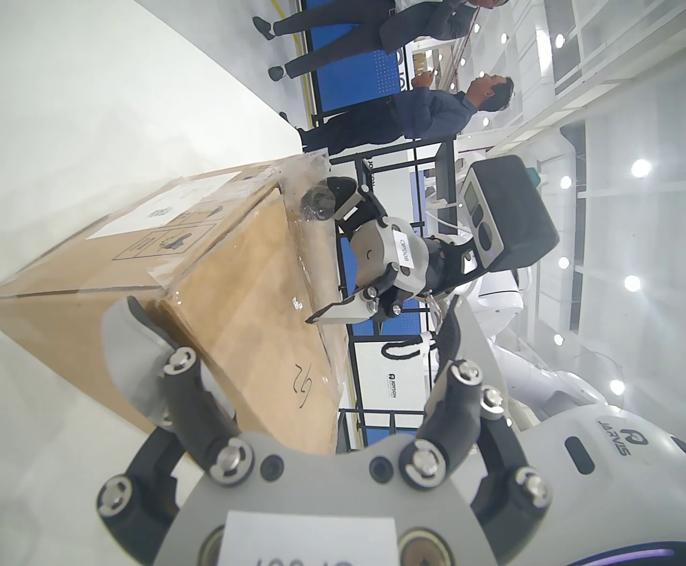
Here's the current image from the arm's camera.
point (149,324) vs point (206,486) nearer camera: point (206,486)
sensor-to-point (220,365) distance (centimeters): 11.9
camera depth of point (434,27) (centimeters): 162.5
